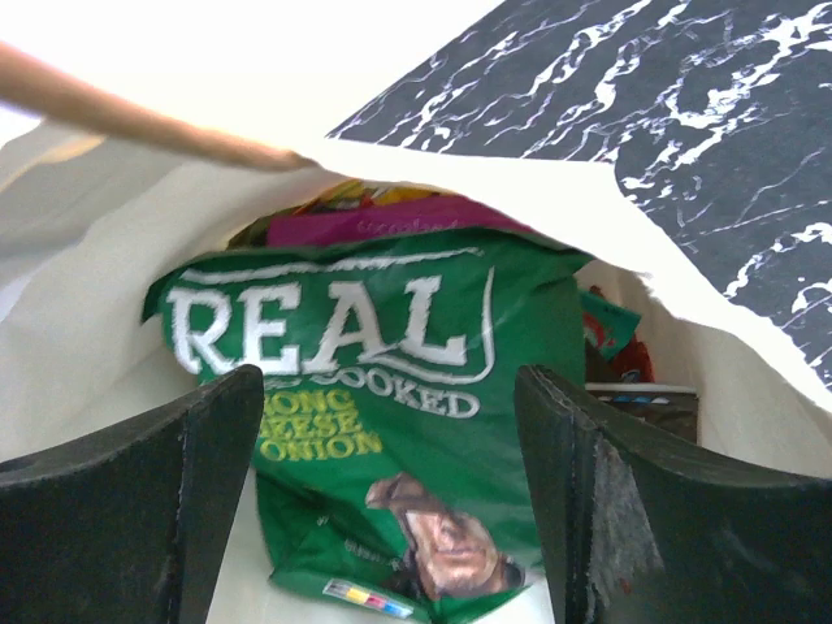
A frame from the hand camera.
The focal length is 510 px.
Give the along-axis distance from the fingertip plane to the green packet seen at (x=388, y=343).
=> Around 1.9 centimetres
Could you work out how far sideways the hand must move to line up with the green packet seen at (x=388, y=343)?
=> Left 0.1 centimetres
